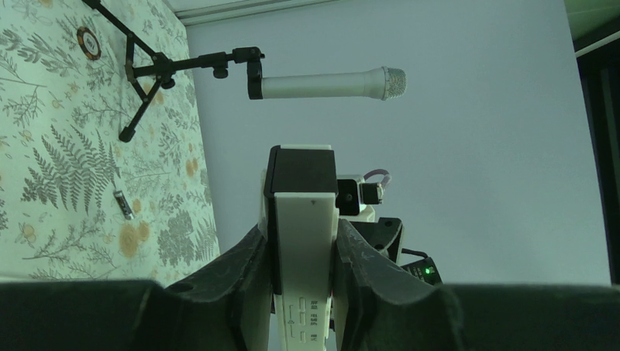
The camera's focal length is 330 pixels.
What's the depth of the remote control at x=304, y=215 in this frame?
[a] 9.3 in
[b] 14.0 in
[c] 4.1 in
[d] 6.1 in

c

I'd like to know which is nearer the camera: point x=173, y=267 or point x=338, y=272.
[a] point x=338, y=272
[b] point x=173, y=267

a

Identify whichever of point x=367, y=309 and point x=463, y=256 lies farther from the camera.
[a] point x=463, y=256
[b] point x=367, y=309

a

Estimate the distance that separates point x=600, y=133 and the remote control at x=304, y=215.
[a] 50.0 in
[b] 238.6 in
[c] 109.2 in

c

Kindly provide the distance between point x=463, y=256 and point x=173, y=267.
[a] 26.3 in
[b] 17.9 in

a

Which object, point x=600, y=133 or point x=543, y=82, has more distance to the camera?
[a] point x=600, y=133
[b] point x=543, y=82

a

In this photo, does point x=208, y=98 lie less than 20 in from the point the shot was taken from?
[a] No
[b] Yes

a

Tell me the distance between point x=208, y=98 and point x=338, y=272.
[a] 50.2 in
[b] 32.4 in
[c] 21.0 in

b

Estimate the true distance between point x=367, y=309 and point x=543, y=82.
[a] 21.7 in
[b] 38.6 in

b

